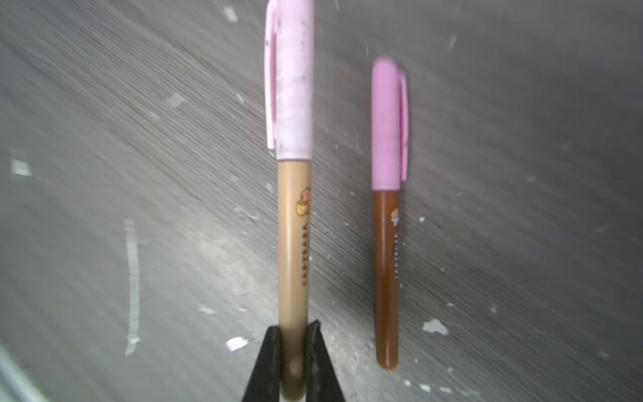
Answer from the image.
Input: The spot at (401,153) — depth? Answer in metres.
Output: roughly 0.13 metres
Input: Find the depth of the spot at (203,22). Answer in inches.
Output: roughly 6 inches
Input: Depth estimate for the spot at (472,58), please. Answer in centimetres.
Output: roughly 13 centimetres
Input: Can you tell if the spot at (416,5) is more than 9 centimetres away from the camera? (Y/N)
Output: Y
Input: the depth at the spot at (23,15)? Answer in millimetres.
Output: roughly 158 millimetres
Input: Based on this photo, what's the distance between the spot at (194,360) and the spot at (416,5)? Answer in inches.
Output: roughly 9 inches
